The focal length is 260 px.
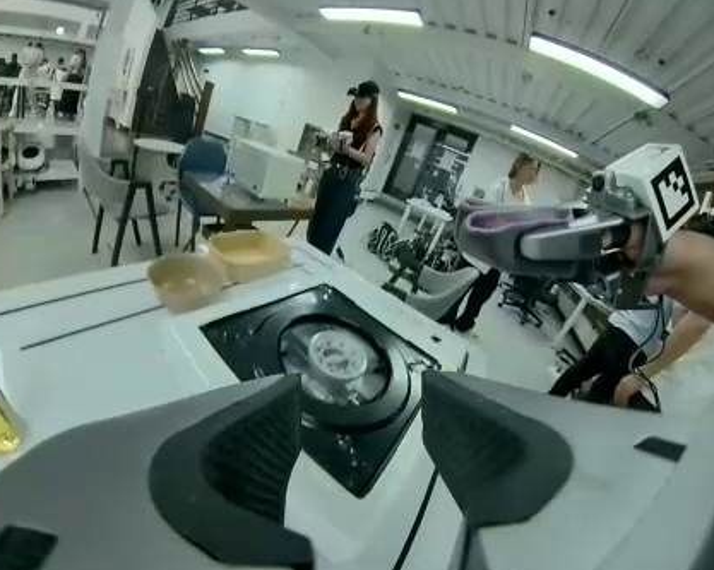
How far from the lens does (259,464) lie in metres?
0.075

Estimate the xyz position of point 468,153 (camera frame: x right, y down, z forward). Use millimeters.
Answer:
(2221, -2572, 4446)

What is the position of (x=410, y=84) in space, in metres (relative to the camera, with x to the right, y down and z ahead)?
(1.039, -3.865, 4.062)

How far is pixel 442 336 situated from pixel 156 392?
0.419 metres

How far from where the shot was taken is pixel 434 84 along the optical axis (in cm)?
390.9

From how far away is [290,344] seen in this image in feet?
0.979

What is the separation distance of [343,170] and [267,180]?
2.228ft

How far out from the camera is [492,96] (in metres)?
3.471

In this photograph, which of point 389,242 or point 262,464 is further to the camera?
point 389,242

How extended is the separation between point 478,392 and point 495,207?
209 millimetres

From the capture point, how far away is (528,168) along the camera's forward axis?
1668 mm

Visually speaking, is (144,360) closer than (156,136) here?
Yes

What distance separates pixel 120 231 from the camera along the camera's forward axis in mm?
1084

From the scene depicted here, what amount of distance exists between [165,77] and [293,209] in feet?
8.546

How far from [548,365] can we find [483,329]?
880mm

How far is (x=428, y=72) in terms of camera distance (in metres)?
3.515

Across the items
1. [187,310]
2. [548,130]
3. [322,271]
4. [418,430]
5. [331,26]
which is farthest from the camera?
[548,130]

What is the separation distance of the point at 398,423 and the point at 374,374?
72 mm

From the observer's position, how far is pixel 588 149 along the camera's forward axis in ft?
10.752

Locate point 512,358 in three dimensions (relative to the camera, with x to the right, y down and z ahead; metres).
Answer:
(1.589, 0.793, 2.415)

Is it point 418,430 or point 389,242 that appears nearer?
point 418,430

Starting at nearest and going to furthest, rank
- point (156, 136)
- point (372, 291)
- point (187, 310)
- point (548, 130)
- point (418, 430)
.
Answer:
1. point (418, 430)
2. point (187, 310)
3. point (372, 291)
4. point (156, 136)
5. point (548, 130)

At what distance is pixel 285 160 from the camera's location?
133.1 centimetres
